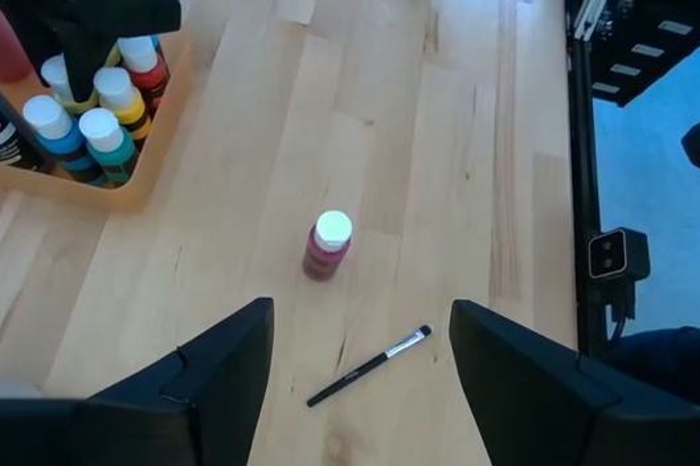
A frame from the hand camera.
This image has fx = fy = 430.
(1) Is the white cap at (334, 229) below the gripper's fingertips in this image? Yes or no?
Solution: No.
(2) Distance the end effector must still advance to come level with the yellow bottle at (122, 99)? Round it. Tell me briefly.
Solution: About 27 centimetres.
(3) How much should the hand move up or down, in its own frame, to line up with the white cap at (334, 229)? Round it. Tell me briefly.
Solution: It's 4 centimetres down in the gripper's frame.
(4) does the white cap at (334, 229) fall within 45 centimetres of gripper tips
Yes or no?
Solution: yes
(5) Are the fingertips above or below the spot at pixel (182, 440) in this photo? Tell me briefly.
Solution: In the photo, the fingertips are above the spot at pixel (182, 440).
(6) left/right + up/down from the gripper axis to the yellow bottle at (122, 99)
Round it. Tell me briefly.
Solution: You'd go 17 centimetres left and 5 centimetres up.
